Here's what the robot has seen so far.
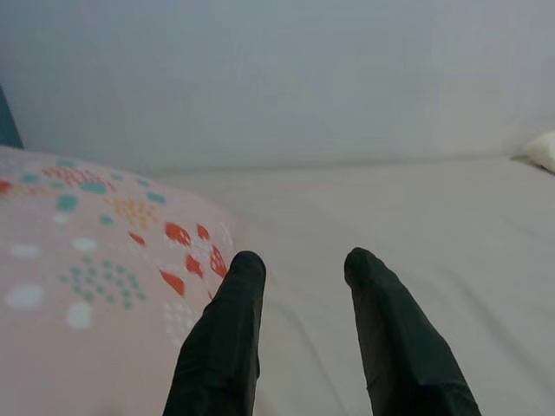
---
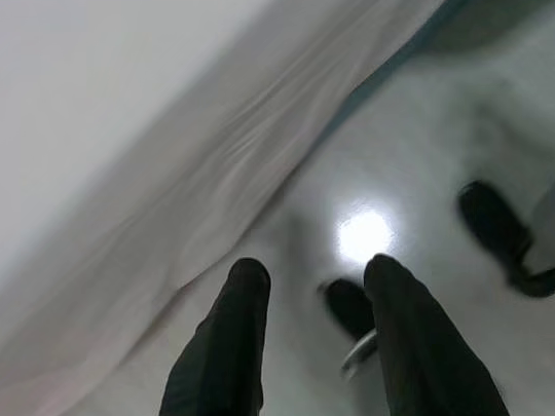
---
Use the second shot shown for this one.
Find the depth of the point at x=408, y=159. approx. 25.1 inches
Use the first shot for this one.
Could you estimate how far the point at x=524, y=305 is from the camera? approx. 19.9 inches
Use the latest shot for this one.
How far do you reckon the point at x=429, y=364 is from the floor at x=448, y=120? approx. 24.9 inches
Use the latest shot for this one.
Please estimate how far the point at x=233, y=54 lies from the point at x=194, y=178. approx. 3.8 inches
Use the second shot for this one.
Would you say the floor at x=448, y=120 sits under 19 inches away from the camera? no
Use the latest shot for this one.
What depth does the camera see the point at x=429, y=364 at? approx. 2.6 inches
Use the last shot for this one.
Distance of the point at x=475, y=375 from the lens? approx. 2.6 inches
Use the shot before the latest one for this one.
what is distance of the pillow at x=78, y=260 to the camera approx. 10.8 inches
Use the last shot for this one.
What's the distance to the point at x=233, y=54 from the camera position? approx. 9.3 inches
